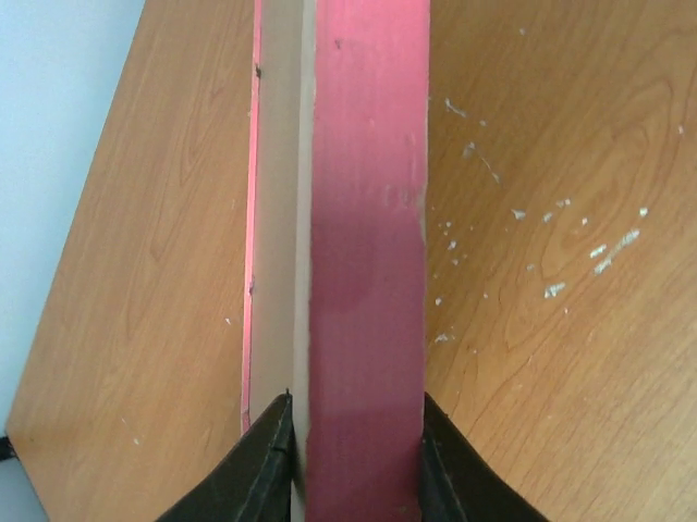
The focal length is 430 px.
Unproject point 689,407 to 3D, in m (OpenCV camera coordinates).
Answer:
(0.185, 0.078, 0.226)

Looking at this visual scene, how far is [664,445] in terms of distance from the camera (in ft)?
0.757

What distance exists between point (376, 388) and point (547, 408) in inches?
9.43

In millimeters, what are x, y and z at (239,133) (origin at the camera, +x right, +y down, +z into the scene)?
(-106, -130, 427)

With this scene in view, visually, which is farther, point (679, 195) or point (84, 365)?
point (84, 365)

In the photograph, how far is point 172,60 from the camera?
49.6 cm

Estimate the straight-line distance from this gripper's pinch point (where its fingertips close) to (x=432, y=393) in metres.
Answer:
0.225

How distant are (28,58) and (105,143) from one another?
118 millimetres

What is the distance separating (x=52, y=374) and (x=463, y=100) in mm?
657

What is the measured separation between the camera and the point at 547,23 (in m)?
0.276

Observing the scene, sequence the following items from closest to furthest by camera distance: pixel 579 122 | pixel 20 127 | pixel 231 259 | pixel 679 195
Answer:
pixel 679 195, pixel 579 122, pixel 231 259, pixel 20 127

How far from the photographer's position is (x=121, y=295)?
525 millimetres

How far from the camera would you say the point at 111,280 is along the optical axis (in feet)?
1.766

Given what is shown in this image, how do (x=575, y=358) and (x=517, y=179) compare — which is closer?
(x=575, y=358)

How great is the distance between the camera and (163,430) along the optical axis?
1.524ft

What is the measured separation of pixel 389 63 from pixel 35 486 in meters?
0.807

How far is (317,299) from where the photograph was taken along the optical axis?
0.066 m

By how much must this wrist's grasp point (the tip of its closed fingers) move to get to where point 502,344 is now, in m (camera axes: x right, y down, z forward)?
(0.102, 0.019, 0.185)

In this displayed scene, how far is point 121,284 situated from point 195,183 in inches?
6.93

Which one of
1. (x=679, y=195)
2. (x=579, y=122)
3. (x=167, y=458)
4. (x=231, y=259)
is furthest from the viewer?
(x=167, y=458)

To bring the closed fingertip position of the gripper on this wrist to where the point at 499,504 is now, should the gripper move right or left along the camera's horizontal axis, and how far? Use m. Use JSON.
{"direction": "right", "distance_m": 0.018}

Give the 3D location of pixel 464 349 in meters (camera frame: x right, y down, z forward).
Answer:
(0.082, 0.060, 0.293)

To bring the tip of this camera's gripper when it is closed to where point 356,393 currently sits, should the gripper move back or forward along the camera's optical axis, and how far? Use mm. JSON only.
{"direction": "back", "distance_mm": 27}

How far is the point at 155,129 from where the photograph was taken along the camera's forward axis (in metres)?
0.507

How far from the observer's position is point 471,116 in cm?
30.0

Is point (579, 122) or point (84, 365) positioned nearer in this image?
point (579, 122)

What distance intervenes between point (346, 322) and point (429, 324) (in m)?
0.251
